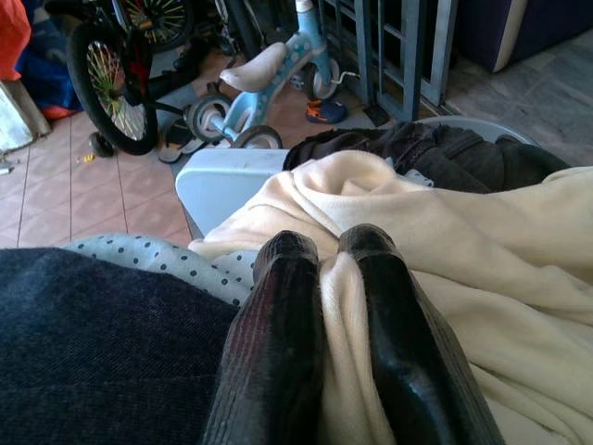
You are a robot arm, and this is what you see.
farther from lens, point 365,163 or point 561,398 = point 365,163
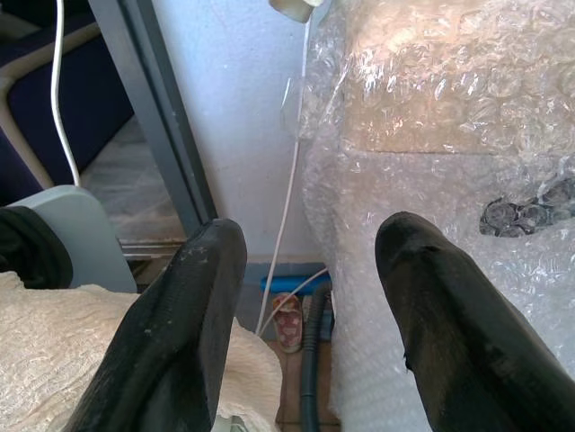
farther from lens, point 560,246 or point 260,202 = point 260,202
